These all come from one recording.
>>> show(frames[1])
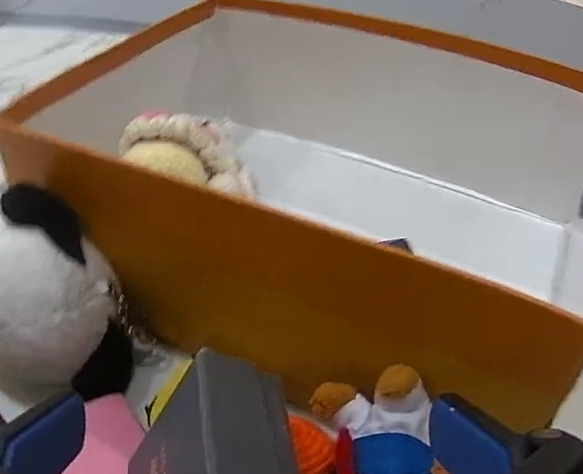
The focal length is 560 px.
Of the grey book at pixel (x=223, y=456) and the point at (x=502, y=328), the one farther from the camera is the point at (x=502, y=328).
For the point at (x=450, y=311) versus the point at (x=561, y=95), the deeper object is the point at (x=561, y=95).
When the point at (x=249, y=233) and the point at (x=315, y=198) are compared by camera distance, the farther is the point at (x=315, y=198).
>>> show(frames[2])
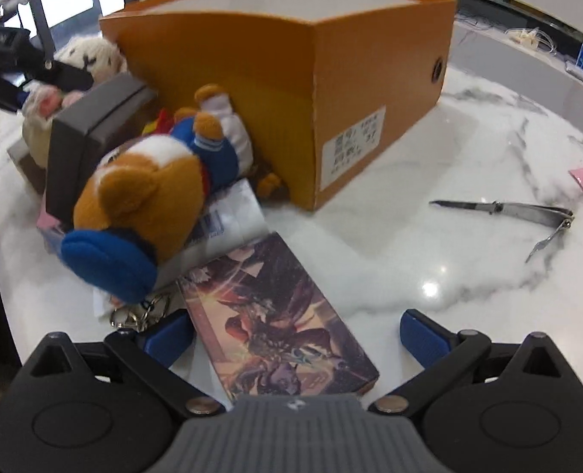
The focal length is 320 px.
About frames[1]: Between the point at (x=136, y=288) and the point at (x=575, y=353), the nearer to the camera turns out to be the point at (x=575, y=353).
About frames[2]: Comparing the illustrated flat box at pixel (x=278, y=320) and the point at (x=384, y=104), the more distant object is the point at (x=384, y=104).
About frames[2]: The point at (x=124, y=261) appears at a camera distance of 4 inches.
